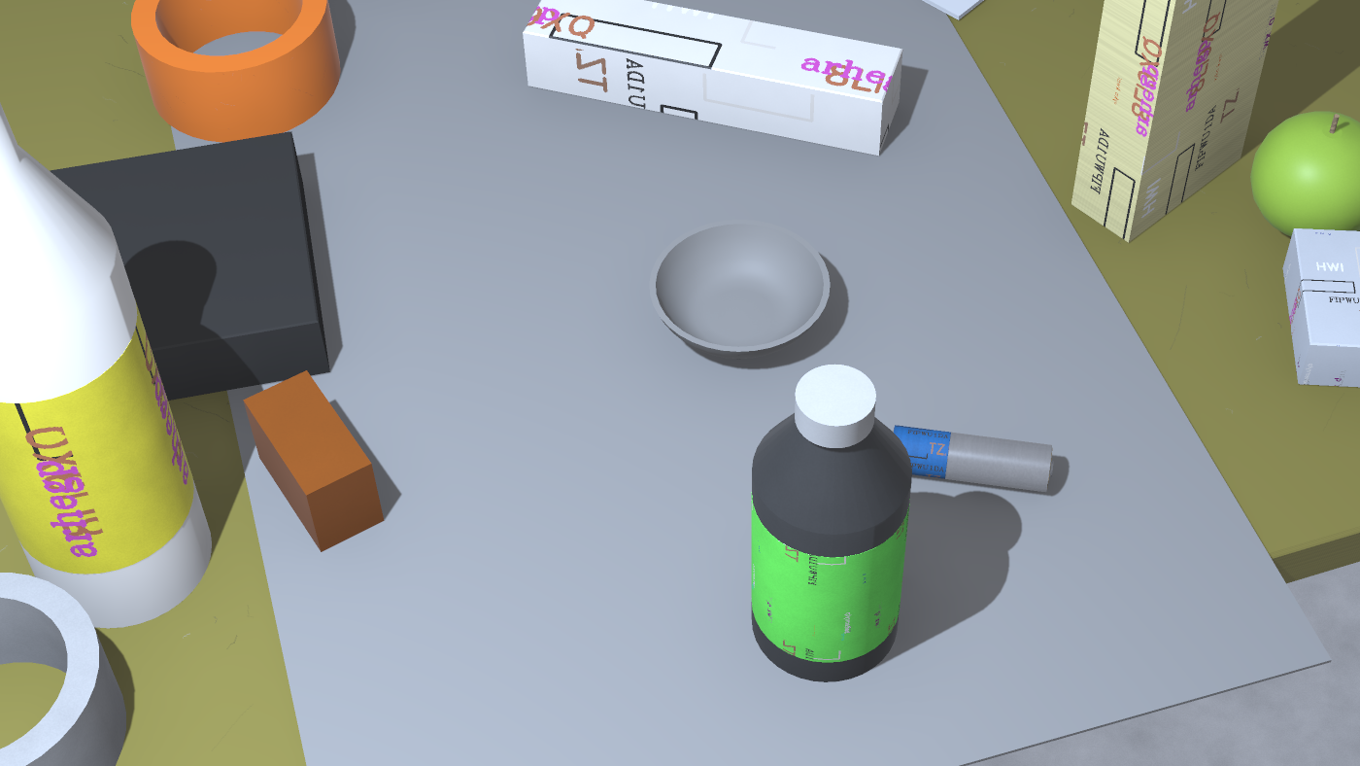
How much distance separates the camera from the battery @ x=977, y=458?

92.8 cm

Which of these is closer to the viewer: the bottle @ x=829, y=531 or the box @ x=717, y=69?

the bottle

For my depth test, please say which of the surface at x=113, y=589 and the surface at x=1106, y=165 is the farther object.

the surface at x=1106, y=165

